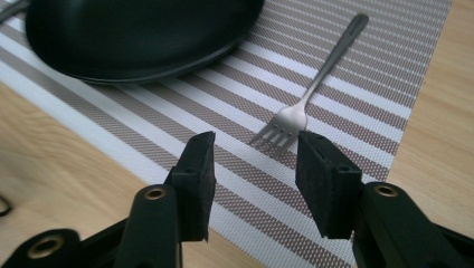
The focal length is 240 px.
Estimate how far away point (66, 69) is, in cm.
17.6
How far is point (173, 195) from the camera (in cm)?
6.6
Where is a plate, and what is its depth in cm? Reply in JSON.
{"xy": [140, 34], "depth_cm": 22.1}
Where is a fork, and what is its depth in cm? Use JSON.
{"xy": [313, 88], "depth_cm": 19.3}
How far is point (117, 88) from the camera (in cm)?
20.3
